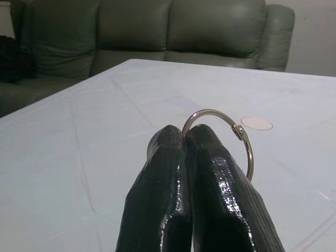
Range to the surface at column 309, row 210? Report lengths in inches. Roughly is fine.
9
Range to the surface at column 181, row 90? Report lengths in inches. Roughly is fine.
21
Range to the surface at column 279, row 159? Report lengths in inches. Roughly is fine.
12
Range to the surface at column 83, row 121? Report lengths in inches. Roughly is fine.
15
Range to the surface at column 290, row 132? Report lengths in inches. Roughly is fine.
15
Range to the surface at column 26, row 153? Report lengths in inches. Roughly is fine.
12
